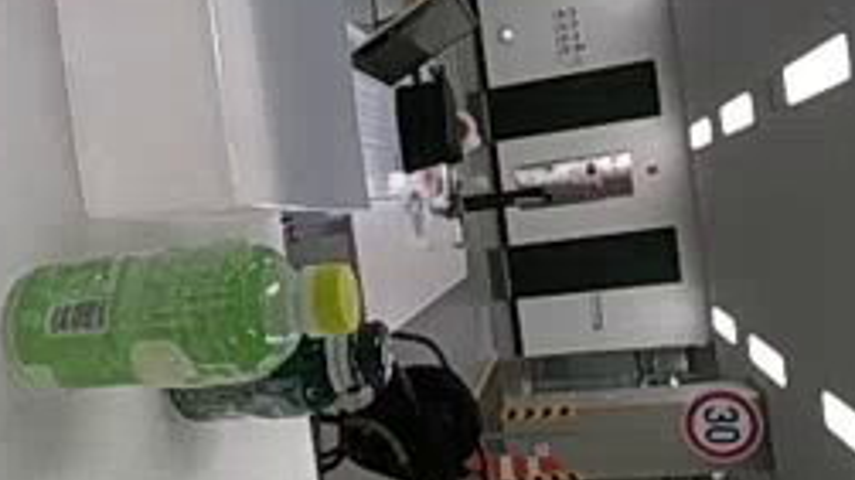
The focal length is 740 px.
How far off is the bottle at (178, 318) from whoever took this picture?
30.0 centimetres.

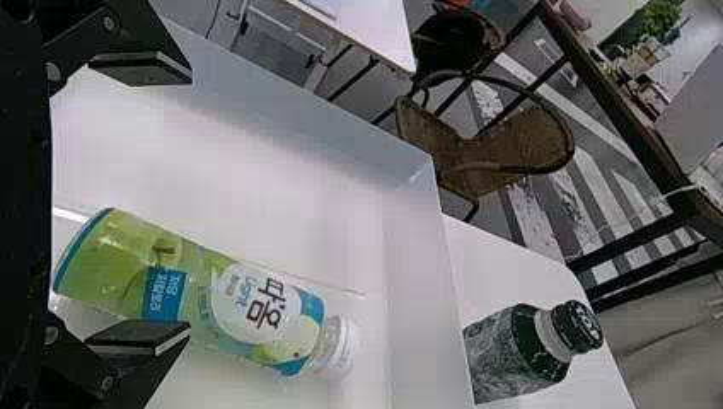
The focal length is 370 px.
How far off is the bottle at (522, 343) from whoever took this picture?
29.5 centimetres.

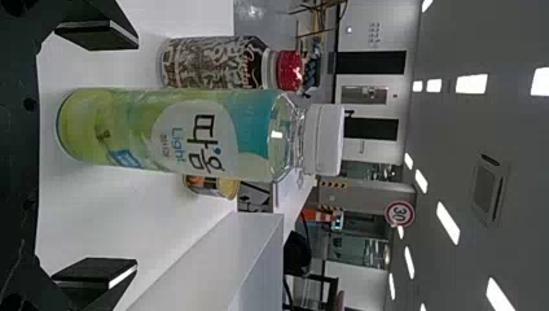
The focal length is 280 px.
How far off is the white cap from whoever took this picture?
15.0 centimetres.

